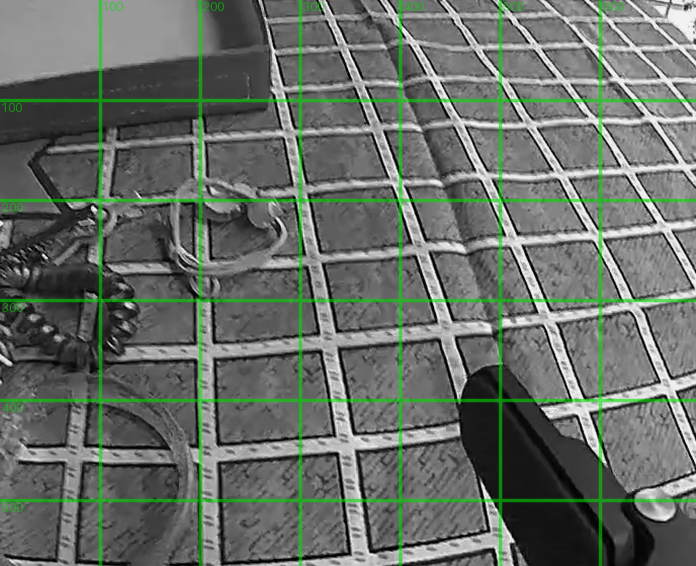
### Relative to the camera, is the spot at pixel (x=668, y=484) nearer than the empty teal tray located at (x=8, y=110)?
Yes

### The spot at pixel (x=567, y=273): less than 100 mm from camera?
No

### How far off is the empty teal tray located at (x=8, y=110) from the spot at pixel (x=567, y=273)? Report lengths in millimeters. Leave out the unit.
261

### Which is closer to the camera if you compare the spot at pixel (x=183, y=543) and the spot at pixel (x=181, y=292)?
spot at pixel (x=183, y=543)

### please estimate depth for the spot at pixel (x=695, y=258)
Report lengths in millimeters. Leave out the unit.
259

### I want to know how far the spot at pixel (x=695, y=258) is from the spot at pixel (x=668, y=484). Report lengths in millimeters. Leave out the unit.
114

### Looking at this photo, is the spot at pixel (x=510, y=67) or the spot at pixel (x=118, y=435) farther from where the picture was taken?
spot at pixel (x=510, y=67)

